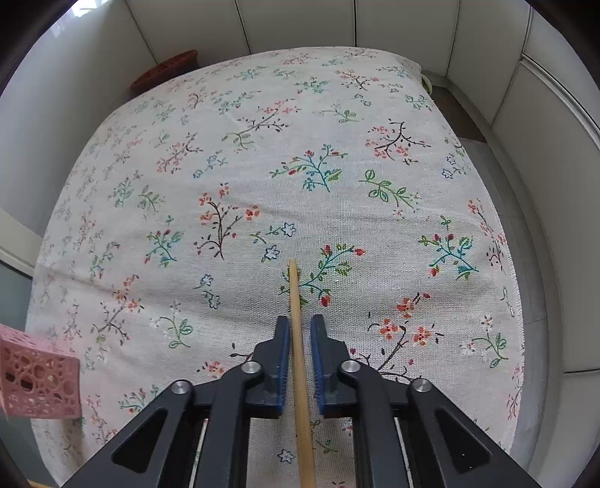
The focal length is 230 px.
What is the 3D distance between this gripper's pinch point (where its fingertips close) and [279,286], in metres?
0.03

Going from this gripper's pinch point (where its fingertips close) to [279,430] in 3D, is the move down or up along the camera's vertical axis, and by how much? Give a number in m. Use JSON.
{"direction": "down", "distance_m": 0.053}

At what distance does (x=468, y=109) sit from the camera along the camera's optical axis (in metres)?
0.56

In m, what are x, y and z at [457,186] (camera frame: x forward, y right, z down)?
(0.137, 0.116, -0.058)

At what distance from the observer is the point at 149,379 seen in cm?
11.9

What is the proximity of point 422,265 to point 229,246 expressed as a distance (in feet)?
0.39

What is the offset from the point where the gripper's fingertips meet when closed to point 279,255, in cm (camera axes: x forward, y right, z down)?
(0.8, -1.4, -4.1)

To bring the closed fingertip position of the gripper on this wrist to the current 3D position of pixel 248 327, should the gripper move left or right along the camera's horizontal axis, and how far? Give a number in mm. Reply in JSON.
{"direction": "left", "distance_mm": 31}

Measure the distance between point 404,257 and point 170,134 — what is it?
26.3cm

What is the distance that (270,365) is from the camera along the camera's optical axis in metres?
0.08

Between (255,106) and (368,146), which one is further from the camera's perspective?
(255,106)

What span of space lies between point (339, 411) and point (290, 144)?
0.18 m

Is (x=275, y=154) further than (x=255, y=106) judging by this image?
No

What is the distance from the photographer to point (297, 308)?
0.396 feet

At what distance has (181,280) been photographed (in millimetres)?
141

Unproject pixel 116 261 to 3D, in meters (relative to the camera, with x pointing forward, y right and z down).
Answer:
(0.155, -0.161, -0.002)

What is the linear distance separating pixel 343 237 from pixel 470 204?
0.333ft

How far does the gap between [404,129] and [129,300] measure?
10.46 inches

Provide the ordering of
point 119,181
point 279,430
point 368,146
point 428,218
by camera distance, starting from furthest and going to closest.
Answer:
point 119,181 → point 368,146 → point 428,218 → point 279,430

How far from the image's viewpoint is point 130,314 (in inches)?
5.41

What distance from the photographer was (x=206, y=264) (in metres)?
0.14

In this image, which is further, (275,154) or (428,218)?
(275,154)

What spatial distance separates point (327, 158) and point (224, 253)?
0.327 ft

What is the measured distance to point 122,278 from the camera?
149 mm

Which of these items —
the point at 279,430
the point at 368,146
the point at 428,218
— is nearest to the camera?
the point at 279,430

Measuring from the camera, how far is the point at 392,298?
119mm

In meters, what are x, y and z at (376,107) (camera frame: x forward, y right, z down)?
(0.174, 0.071, -0.148)
